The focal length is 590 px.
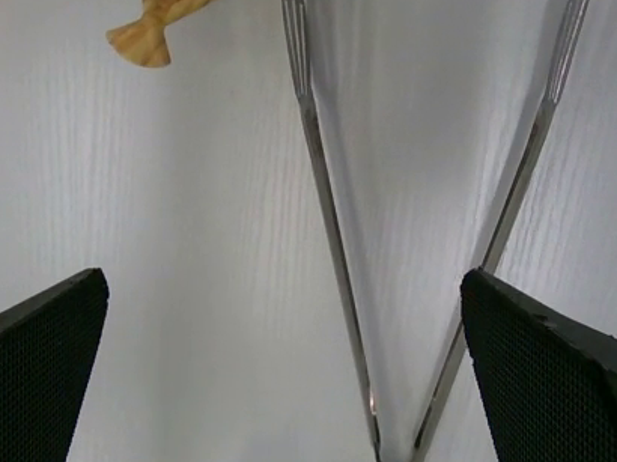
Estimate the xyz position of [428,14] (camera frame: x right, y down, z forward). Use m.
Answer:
(0.056, -0.102, 0.273)

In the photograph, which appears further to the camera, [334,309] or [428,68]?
[334,309]

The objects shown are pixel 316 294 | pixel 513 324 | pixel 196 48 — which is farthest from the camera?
pixel 316 294

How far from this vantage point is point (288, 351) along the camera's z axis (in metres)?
0.334

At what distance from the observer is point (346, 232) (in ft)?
1.014

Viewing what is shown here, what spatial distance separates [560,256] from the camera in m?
0.290

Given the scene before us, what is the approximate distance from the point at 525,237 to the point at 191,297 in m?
0.183

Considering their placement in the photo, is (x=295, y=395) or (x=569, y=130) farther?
(x=295, y=395)

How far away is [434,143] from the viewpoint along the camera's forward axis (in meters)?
0.288

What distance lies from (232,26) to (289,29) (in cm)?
3.0

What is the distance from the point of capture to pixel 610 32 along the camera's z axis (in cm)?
26.0

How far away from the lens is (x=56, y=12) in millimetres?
311

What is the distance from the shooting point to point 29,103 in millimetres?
328

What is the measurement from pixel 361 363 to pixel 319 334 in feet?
0.090

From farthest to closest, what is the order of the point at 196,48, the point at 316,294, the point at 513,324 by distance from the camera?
the point at 316,294 > the point at 196,48 > the point at 513,324

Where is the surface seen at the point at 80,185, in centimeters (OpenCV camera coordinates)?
(-13.1, -2.6, 33.5)

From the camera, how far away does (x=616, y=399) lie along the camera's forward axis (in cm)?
8.2

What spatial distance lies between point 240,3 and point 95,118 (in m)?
0.104

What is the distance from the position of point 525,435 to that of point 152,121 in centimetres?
25.7

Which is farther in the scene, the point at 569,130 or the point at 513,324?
the point at 569,130

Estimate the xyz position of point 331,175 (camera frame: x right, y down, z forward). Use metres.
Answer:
(0.012, -0.029, 0.303)

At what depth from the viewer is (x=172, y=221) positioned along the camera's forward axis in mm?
328
